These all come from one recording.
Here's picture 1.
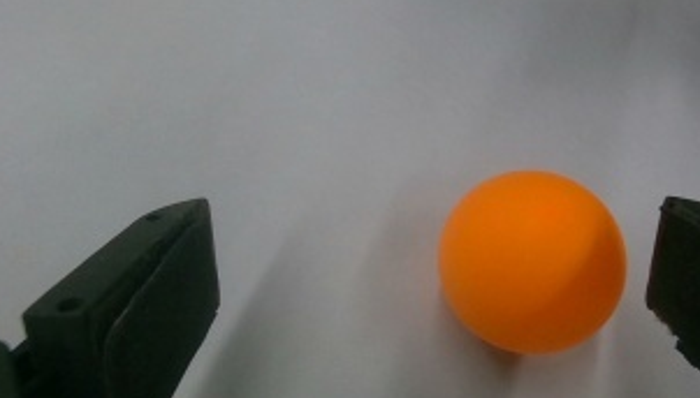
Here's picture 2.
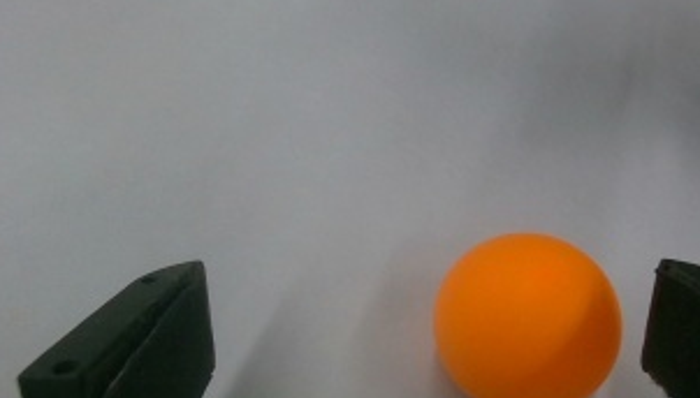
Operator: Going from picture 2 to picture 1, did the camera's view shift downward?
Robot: yes
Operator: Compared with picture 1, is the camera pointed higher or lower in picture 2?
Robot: higher
